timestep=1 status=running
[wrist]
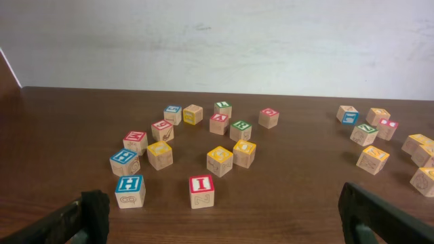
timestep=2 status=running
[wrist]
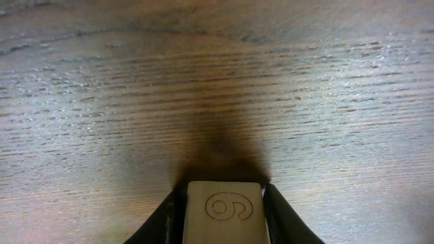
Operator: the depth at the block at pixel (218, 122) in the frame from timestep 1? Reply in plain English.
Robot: Looks like 437 mm.
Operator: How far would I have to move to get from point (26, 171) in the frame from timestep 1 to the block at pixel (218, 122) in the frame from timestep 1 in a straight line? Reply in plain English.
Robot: Approximately 326 mm.
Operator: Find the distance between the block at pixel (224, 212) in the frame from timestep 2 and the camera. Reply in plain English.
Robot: Close to 78 mm.
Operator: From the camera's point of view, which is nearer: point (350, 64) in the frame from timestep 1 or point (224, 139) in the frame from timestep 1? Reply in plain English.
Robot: Looks like point (224, 139) in the frame from timestep 1.
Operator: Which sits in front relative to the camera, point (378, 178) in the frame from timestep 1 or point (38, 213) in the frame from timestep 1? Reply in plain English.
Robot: That's point (38, 213) in the frame from timestep 1.
